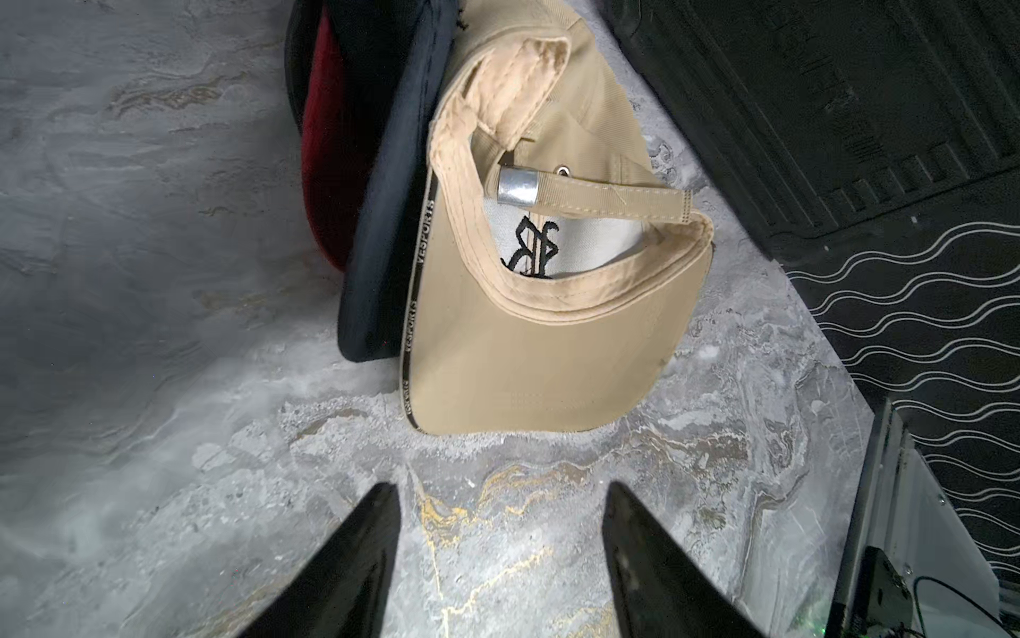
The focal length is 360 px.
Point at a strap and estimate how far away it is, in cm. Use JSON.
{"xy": [550, 193], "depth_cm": 18.9}
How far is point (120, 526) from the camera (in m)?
0.15
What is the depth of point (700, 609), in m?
0.06
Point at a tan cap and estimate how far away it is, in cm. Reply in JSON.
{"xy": [564, 255], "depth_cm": 22.5}
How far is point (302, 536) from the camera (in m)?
0.18
